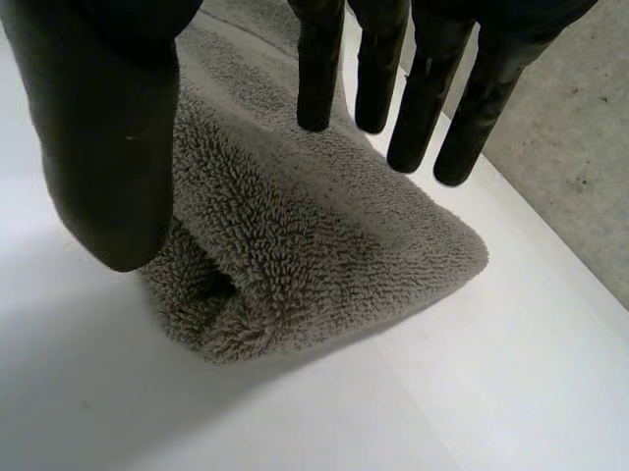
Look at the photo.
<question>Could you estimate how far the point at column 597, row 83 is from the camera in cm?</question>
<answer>55.0</answer>
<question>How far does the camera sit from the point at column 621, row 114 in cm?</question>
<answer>53.8</answer>
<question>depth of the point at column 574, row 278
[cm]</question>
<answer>50.5</answer>
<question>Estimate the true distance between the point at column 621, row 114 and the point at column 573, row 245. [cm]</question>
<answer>19.8</answer>
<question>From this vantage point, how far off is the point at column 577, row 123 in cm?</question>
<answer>57.2</answer>
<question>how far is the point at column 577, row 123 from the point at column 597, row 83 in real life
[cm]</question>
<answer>5.6</answer>
